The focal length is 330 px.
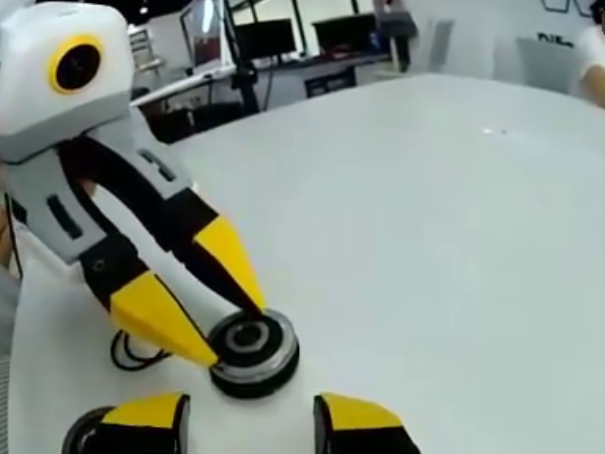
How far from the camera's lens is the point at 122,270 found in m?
0.119

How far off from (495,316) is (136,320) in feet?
0.554

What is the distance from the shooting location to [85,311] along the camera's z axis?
194 mm

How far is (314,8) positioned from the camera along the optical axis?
3021 millimetres

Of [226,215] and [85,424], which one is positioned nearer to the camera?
[85,424]

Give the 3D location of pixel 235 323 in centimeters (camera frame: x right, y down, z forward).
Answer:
(-3.0, 4.5, 14.6)

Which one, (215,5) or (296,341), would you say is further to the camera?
(215,5)

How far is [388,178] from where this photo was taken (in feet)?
0.984

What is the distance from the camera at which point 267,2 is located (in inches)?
132.29

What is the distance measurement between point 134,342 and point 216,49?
645 millimetres

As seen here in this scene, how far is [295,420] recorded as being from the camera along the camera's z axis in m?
0.121

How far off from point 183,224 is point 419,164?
251 millimetres

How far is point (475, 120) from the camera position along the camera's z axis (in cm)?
43.2

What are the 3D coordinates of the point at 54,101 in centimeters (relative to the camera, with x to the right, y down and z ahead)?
(-9.3, -5.0, 9.5)

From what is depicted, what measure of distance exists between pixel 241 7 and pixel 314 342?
4454mm

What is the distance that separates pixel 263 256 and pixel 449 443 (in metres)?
0.164

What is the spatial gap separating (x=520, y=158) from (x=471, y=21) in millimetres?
1798

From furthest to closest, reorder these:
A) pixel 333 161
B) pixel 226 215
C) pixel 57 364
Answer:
pixel 333 161 → pixel 226 215 → pixel 57 364

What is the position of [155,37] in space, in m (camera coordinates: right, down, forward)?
(-1.757, -2.416, 3.398)

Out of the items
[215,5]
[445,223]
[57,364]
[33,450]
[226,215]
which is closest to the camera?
[33,450]

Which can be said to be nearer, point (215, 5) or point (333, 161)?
point (333, 161)

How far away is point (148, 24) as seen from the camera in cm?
332.3

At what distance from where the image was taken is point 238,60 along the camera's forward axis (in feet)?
2.082
